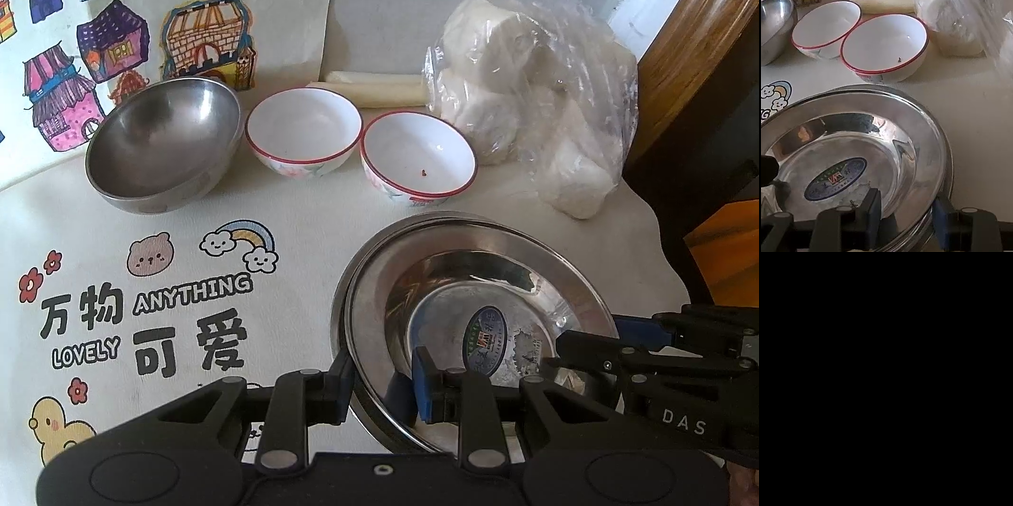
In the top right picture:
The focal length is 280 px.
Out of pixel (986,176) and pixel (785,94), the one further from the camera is pixel (785,94).
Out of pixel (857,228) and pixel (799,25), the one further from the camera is pixel (799,25).
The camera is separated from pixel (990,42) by twenty-five centimetres.
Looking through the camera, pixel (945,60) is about twenty-nine centimetres away.
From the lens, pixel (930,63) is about twenty-nine centimetres away.
